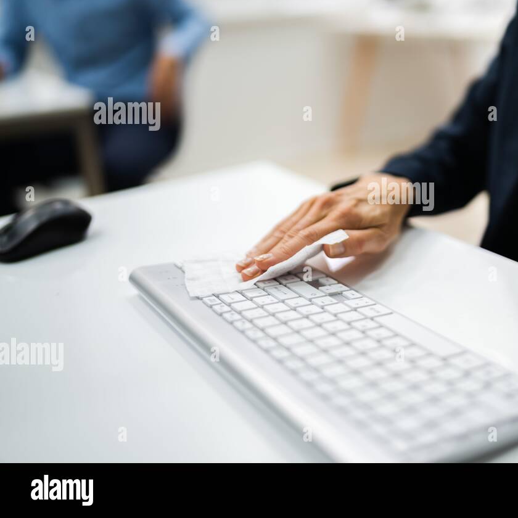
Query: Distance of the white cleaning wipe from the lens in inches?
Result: 37.9 inches
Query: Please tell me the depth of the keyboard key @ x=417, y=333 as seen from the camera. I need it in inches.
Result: 33.5 inches
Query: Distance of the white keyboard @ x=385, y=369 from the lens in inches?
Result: 31.4 inches
